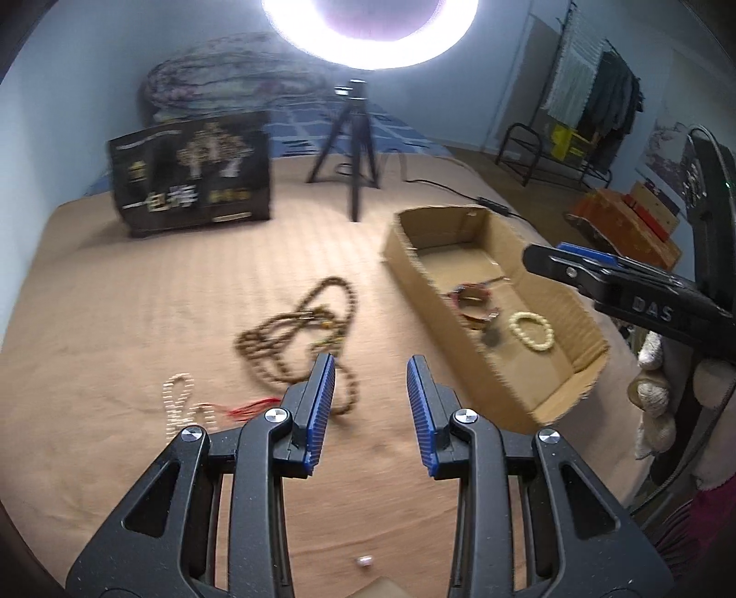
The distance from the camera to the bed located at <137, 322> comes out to 22.2 cm.
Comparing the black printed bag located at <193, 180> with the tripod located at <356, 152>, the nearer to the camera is the black printed bag.
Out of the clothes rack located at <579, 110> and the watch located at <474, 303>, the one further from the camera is the clothes rack.
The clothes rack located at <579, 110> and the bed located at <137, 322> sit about 253.8 cm from each other.
